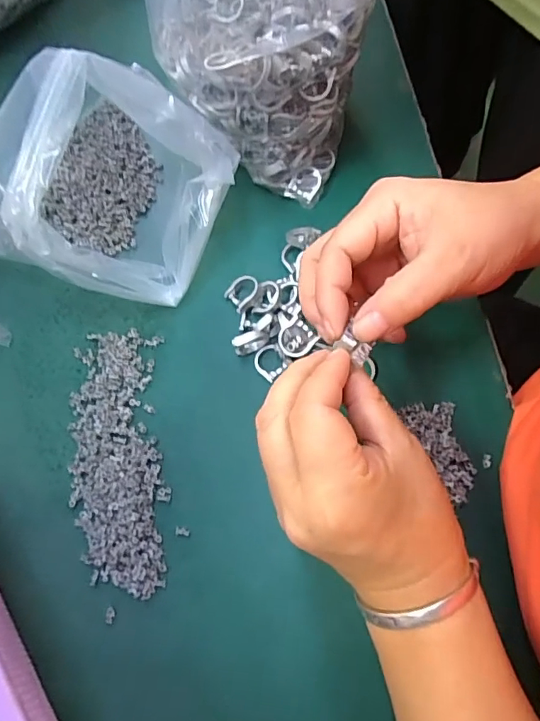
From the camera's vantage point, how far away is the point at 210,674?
277 mm

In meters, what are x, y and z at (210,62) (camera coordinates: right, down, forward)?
(-0.036, -0.177, 0.290)

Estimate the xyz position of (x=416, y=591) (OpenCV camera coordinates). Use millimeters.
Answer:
(59, 93, 196)

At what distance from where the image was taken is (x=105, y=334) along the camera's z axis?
0.350m

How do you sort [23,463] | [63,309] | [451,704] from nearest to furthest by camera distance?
[451,704] → [23,463] → [63,309]

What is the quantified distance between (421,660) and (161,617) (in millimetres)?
158

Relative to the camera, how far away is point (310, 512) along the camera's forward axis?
182 mm

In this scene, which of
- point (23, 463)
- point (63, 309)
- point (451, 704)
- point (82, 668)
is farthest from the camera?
point (63, 309)

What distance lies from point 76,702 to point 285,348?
0.238m

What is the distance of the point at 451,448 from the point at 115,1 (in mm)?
524

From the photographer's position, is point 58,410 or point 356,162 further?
point 356,162

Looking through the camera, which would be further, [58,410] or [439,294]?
[58,410]

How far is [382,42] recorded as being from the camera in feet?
1.309

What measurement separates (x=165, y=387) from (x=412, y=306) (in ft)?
0.611

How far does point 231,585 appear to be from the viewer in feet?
0.967

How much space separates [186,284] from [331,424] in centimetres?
19.4

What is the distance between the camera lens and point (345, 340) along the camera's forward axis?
0.736ft

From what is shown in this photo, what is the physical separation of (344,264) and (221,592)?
0.206m

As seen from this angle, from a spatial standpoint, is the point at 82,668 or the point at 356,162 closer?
the point at 82,668

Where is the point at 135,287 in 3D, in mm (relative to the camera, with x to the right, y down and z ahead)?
(-88, -48, 318)

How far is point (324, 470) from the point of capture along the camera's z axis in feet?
0.594

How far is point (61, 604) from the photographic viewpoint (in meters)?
0.293

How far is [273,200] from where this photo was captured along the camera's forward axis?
1.227 feet
